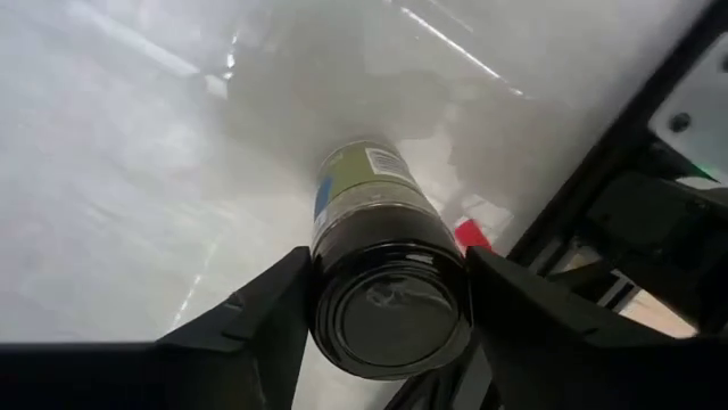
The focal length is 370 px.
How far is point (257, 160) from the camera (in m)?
0.183
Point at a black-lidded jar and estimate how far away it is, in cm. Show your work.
Position in the image: (390, 320)
Edges: (314, 260), (462, 260)
Apparent size = 462 - 314 = 148 px
Physical size ≈ 3.7 cm
Distance from the camera = focal length · physical size / apparent size = 370 · 3.7 / 148 = 9.2 cm
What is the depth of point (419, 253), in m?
0.088
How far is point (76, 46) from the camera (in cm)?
15.5
